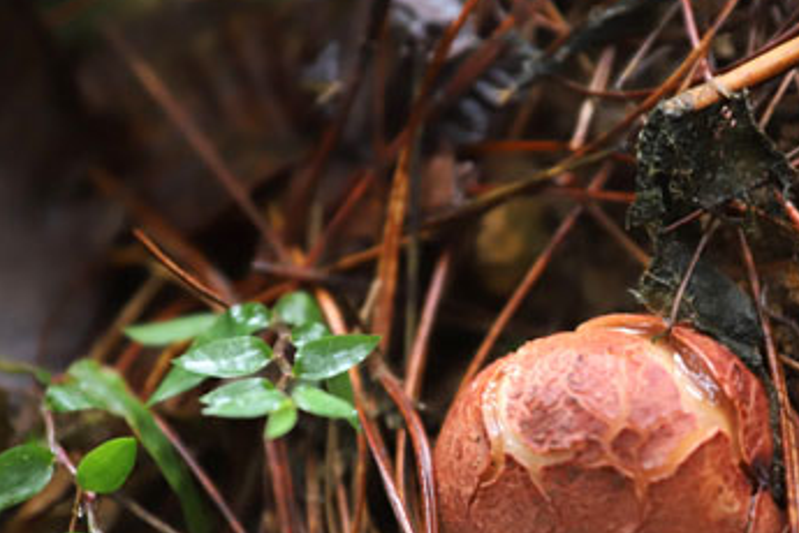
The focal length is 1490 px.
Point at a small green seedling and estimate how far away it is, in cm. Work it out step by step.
Position in the image: (262, 362)
Edge pixels: (128, 334), (371, 353)
Size in pixels = √((371 - 128)² + (353 - 334)²) = 244 px
Physical size ≈ 3.3 cm
Distance = focal length · physical size / size in pixels = 1490 · 3.3 / 244 = 20.2 cm
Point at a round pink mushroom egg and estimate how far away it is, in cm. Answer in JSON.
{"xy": [614, 520], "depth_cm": 18.8}
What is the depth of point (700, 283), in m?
0.21
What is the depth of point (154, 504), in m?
0.25
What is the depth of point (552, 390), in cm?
19.2
